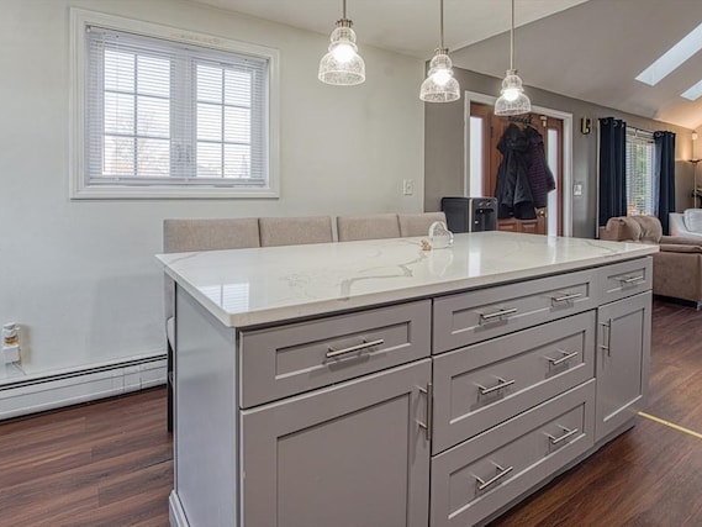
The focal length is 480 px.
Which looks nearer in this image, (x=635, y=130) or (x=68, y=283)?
(x=68, y=283)

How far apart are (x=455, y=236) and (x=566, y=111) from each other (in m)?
3.59

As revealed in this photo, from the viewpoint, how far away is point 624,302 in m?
1.96

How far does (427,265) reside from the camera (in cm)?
156

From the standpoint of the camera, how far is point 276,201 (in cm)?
315

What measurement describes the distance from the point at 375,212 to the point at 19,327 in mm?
2301

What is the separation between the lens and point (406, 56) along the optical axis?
3.67m

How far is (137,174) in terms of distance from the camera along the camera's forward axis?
2710 millimetres

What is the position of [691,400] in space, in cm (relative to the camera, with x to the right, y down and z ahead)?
(184, 74, 252)

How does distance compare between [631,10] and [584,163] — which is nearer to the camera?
[631,10]

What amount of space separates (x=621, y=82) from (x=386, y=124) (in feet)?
11.3

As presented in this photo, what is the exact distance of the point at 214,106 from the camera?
2.91m

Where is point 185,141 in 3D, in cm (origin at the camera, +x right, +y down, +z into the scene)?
(-97, -72, 283)

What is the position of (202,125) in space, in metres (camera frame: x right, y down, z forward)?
(-0.88, -0.82, 2.88)

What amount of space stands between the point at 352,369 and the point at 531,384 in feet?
2.57

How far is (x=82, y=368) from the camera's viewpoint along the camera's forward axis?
259 cm

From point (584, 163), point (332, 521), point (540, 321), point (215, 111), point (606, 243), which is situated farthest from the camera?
point (584, 163)

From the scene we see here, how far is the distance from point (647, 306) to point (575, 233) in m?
3.72

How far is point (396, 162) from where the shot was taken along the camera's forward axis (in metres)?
3.71

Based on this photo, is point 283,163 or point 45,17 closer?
point 45,17

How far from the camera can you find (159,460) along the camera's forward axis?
2010mm

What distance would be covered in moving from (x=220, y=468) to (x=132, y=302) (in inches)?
73.9

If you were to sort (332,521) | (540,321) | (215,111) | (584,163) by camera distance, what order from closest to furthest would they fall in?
(332,521), (540,321), (215,111), (584,163)
